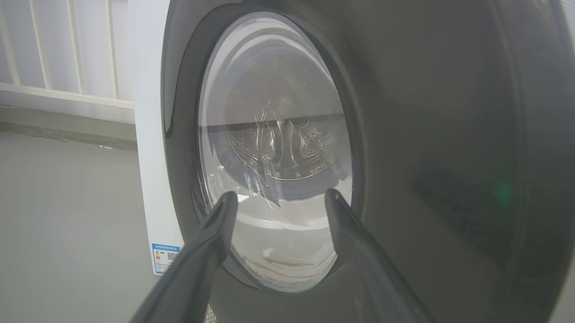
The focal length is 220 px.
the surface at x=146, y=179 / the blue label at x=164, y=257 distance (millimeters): 227
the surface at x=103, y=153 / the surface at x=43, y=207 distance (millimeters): 509
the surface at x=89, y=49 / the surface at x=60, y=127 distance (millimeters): 481
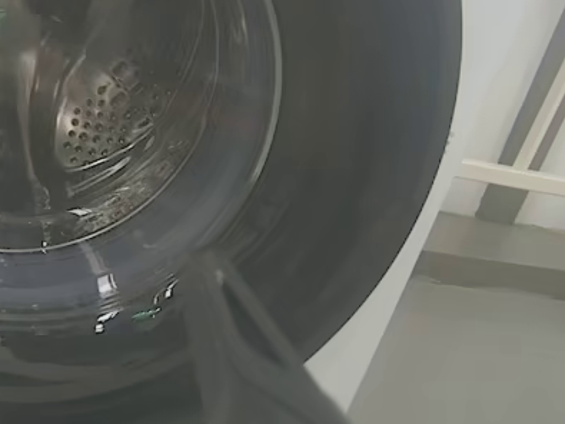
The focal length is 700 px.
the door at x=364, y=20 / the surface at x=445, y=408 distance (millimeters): 907
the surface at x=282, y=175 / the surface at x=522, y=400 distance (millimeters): 983
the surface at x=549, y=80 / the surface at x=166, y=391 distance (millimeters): 1551
